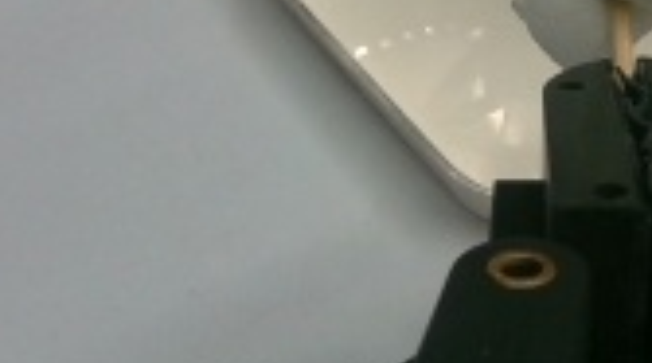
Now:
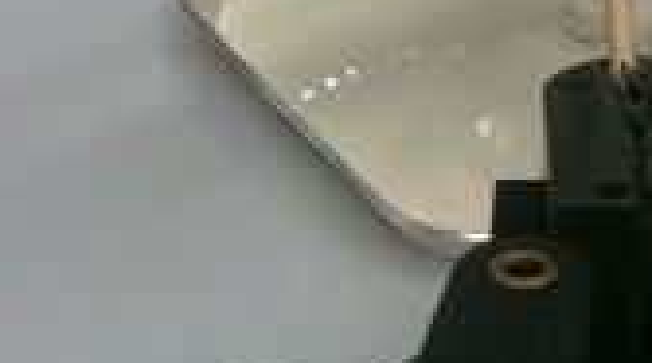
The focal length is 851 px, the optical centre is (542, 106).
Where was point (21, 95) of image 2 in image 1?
[87, 25]
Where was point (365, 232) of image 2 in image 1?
[424, 191]
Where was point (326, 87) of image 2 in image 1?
[389, 45]
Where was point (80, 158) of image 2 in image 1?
[144, 92]
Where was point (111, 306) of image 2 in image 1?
[172, 239]
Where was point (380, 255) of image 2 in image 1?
[439, 215]
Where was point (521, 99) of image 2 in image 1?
hidden
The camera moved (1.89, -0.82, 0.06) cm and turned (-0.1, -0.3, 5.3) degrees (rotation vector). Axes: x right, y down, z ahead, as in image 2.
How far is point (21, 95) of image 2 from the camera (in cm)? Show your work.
Same point in image 1: (87, 25)
Lens distortion: small
Corrected for the turn = (87, 25) rotated by (0.1, 0.3, -5.3) degrees = (87, 66)
Disparity in x = 87 − 21 = 66 px
Pixels from centre = 87 − 542 = -455 px
Depth = (focal length × move right − pixels from centre × move ahead) ÷ disparity = (851 × 1.89 − (-455) × 0.06) ÷ 66 = (1608.39 − (-27.3)) ÷ 66 = 1635.69 ÷ 66 = 24.8 cm
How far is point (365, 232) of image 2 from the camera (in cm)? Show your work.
Same point in image 1: (424, 191)
Lens distortion: small
Corrected for the turn = (424, 191) rotated by (0.1, 0.3, -5.3) degrees = (437, 200)
Disparity in x = 437 − 365 = 72 px
Pixels from centre = 437 − 542 = -105 px
Depth = (focal length × move right − pixels from centre × move ahead) ÷ disparity = (851 × 1.89 − (-105) × 0.06) ÷ 72 = (1608.39 − (-6.3)) ÷ 72 = 1614.69 ÷ 72 = 22.4 cm
